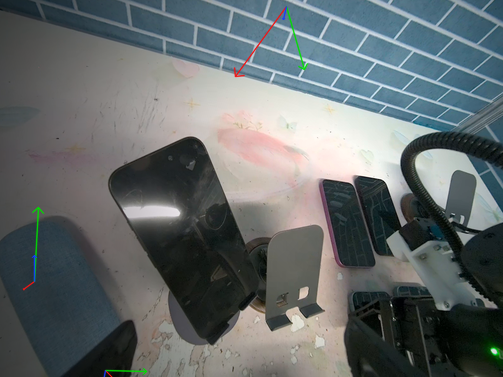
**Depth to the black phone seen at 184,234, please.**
15.8 cm

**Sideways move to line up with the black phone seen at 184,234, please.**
3.9 cm to the left

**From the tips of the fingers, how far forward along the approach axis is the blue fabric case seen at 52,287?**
8.4 cm

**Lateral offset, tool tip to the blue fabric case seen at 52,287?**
17.0 cm to the left

